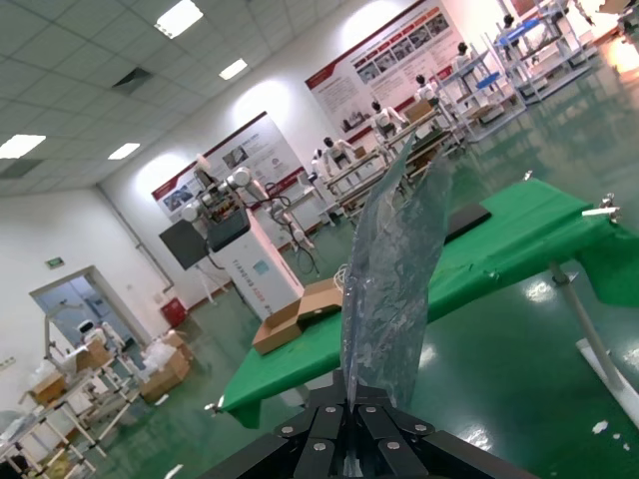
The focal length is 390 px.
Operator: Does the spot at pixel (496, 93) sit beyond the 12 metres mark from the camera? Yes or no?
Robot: No.
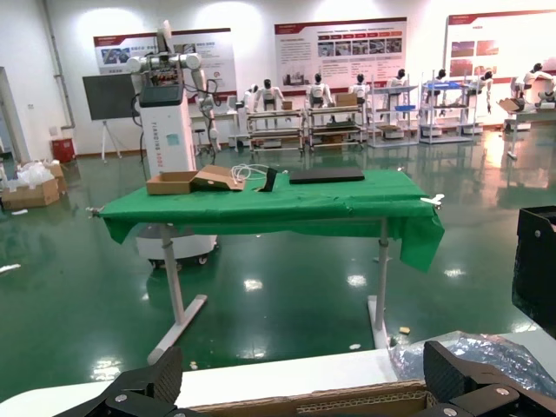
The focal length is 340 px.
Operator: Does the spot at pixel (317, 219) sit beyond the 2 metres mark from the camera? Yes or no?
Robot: No.
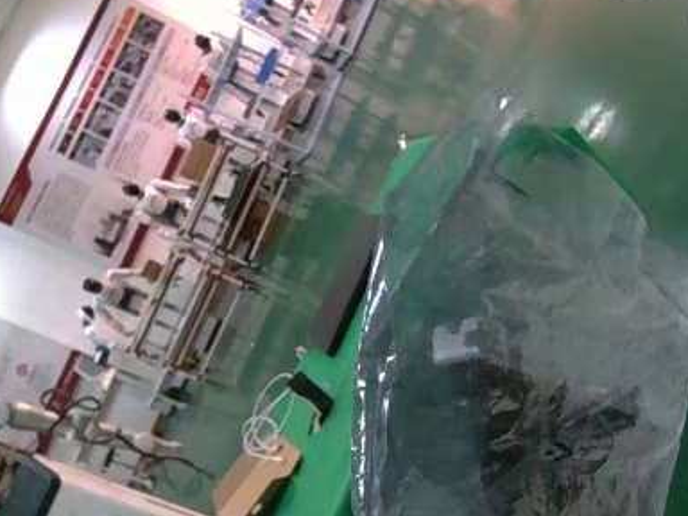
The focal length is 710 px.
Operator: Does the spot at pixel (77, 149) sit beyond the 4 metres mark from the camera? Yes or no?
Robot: Yes.
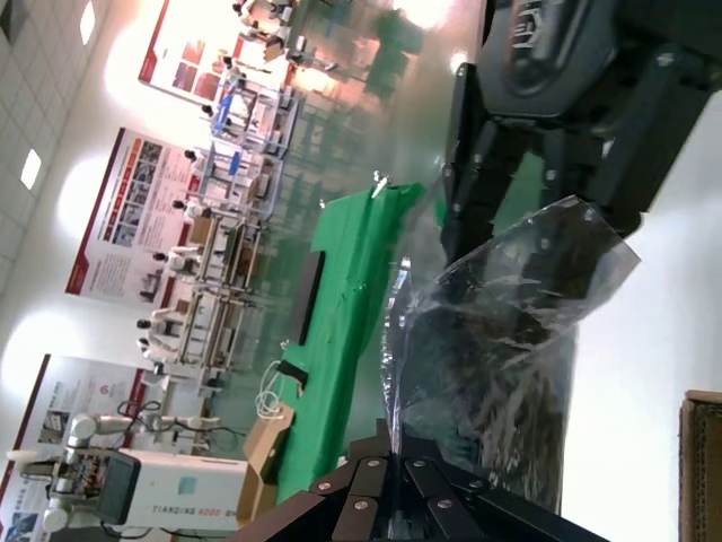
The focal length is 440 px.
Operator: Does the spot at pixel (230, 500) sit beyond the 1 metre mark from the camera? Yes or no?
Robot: Yes.
